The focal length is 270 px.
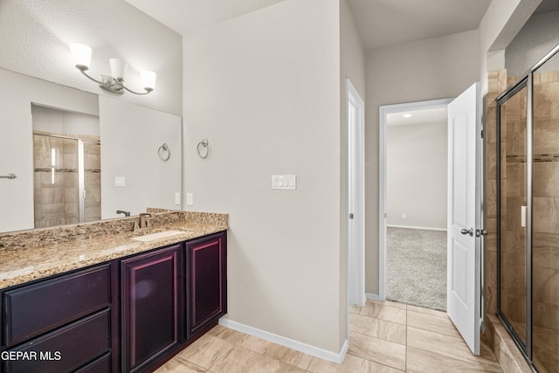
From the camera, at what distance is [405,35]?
2.68m

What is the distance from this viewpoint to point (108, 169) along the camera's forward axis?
2.11 metres

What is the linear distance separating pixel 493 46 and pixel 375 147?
49.6 inches

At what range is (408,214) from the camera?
734 cm

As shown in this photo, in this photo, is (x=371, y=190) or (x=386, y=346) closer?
(x=386, y=346)

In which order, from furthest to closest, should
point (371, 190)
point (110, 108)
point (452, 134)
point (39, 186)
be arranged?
point (371, 190)
point (452, 134)
point (110, 108)
point (39, 186)

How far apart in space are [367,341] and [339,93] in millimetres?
1995

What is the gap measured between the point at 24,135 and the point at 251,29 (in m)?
1.81

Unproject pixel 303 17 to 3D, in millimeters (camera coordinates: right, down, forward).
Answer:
(186, -1313, 2082)

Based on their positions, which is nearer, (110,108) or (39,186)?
(39,186)

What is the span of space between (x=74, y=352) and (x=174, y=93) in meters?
2.16

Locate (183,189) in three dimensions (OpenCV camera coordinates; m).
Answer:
(-0.95, 0.03, 2.68)

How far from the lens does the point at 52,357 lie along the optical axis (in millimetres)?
1291

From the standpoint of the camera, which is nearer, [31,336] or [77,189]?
[31,336]

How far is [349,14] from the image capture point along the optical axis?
225 cm

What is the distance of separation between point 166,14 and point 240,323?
279 cm

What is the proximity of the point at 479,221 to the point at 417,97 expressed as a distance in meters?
1.41

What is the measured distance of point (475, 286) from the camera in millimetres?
2059

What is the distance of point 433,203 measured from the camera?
22.9 feet

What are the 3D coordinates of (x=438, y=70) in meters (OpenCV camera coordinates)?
(1.60, -1.17, 2.70)

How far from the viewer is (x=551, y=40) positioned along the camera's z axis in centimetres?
219

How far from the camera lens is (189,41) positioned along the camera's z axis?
104 inches

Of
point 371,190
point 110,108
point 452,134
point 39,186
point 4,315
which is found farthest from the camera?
point 371,190
